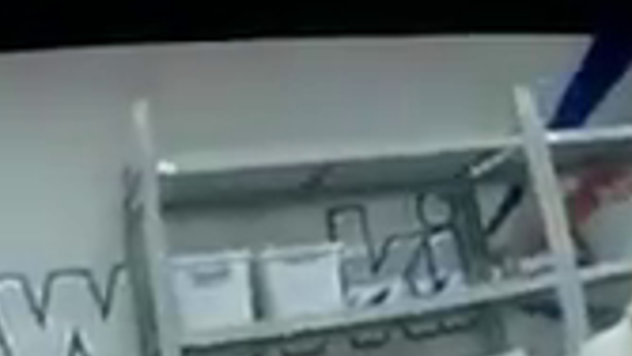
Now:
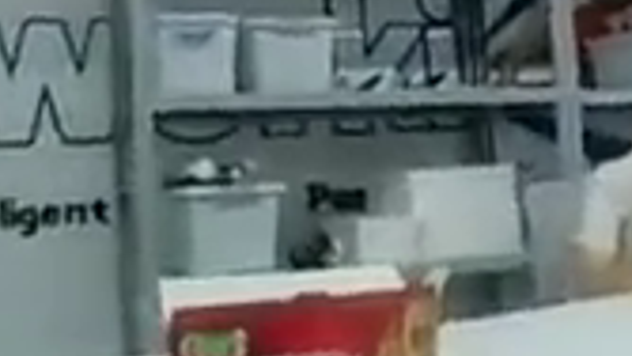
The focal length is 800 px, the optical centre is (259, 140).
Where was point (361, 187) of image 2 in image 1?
out of view
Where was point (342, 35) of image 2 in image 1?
[349, 255]
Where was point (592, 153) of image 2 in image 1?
[595, 325]
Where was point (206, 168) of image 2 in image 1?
out of view
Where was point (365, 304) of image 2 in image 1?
out of view
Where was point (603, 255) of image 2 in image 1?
out of view
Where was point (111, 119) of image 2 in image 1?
out of view
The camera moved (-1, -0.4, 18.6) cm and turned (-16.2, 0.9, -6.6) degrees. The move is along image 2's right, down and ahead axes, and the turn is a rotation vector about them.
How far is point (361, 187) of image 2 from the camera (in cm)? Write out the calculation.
Same point in image 1: out of view, so can't triangulate
Depth by eye ≈ 306.6 cm
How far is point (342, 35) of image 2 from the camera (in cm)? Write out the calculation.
Same point in image 1: (349, 255)
Lens distortion: small
With the camera's turn undone = (349, 255) rotated by (16.2, -0.9, 6.6) degrees = (335, 37)
Shift in x = 335 - 342 = -7 px, too small to triangulate
Depth by eye ≈ 308.2 cm
